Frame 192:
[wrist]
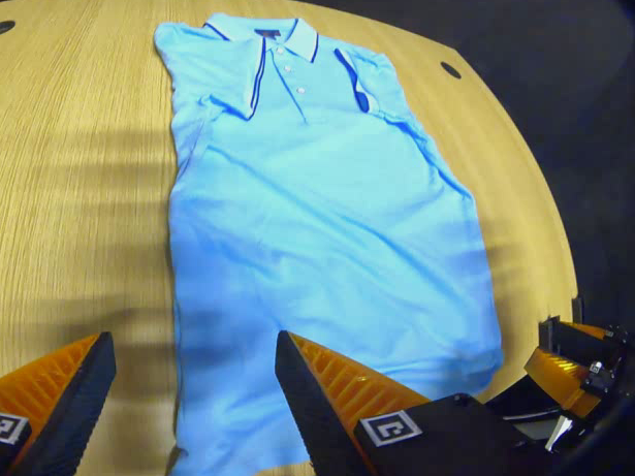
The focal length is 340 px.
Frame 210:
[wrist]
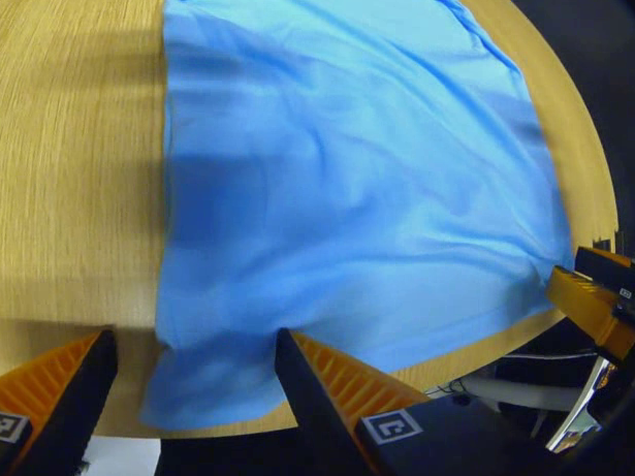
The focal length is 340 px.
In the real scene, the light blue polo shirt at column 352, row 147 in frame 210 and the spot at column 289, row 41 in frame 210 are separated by 9.0 centimeters, point to point.
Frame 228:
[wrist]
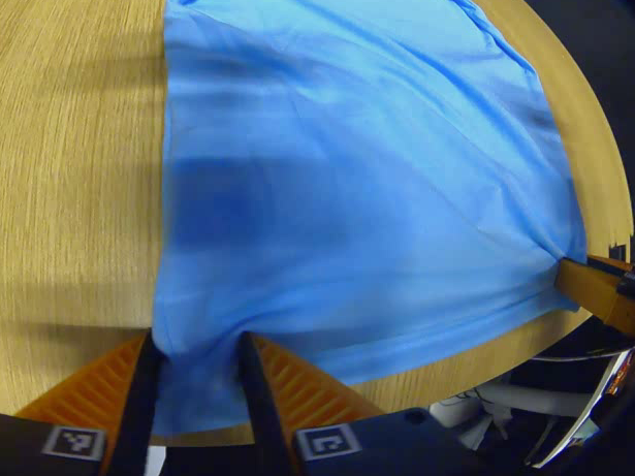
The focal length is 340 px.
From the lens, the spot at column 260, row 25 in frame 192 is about 40.6 centimeters away.
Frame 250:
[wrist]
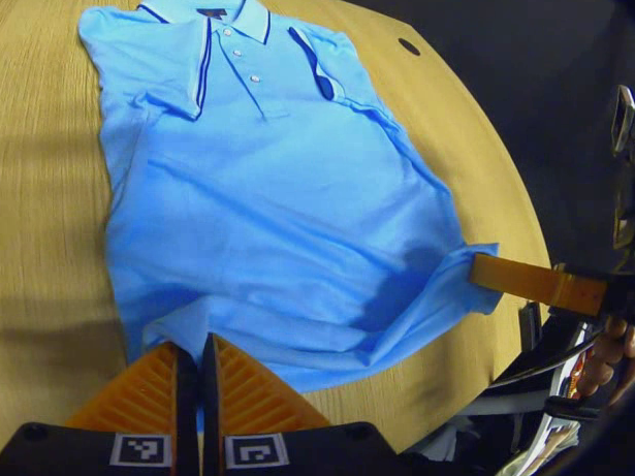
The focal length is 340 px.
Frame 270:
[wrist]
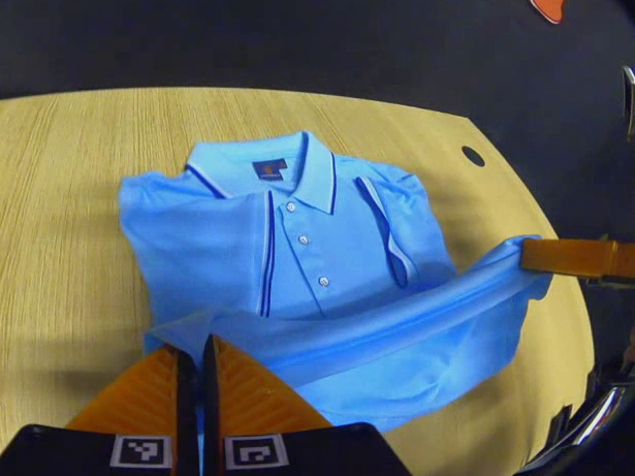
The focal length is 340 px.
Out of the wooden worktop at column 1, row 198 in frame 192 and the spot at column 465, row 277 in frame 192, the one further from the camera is the spot at column 465, row 277 in frame 192.
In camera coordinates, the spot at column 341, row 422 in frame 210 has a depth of 8.7 centimeters.
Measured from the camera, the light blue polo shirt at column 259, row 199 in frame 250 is 24.9 centimeters away.
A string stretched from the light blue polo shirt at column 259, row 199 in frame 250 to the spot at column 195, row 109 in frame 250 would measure 10.3 centimeters.
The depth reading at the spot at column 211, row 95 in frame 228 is 15.3 centimeters.
